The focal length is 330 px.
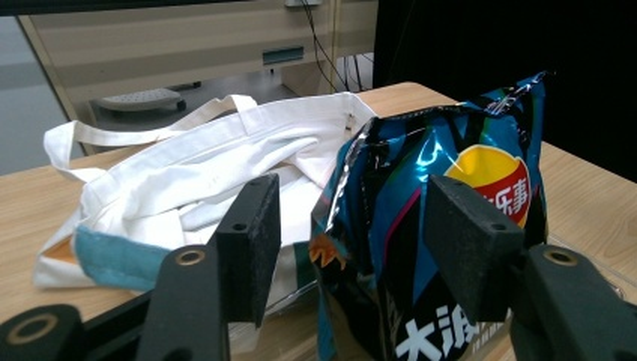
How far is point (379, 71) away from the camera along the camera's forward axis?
5.370 feet

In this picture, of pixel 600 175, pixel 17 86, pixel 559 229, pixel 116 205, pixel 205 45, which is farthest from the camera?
pixel 205 45

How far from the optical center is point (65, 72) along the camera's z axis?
1142mm

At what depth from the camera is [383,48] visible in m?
1.562

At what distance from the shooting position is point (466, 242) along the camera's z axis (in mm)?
78

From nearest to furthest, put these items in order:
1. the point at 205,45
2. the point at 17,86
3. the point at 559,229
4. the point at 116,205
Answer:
the point at 116,205, the point at 559,229, the point at 17,86, the point at 205,45

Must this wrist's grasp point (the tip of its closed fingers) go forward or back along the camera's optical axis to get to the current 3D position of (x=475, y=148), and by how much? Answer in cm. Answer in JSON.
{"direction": "forward", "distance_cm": 2.4}

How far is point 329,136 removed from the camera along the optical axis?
0.390m

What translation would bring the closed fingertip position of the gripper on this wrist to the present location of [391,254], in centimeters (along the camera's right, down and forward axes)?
(1.7, 2.0, 0.9)

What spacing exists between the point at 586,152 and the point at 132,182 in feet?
4.466

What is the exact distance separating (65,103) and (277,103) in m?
1.200

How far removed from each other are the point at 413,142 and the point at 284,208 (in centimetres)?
26.5

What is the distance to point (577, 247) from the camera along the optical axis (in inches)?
13.58

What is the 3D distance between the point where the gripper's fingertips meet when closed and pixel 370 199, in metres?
0.011

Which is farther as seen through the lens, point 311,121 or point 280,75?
point 280,75

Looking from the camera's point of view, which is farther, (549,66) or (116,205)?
(549,66)

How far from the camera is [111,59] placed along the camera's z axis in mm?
1194

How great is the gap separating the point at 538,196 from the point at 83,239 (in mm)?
247

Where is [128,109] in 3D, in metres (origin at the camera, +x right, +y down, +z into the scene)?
(-0.985, -0.371, 1.675)

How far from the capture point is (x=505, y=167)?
0.460 ft

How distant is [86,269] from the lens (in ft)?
0.651

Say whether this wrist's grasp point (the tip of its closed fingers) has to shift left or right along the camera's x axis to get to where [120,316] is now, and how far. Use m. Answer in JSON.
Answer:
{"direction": "left", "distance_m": 0.048}

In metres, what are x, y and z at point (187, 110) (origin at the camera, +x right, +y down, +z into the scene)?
(-0.748, -0.398, 1.843)

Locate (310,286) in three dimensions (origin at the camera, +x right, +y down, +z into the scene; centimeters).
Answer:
(-0.6, 7.0, 21.5)

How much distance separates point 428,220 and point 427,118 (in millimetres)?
40

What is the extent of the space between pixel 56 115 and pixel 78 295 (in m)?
1.198

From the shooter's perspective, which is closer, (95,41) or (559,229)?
(559,229)
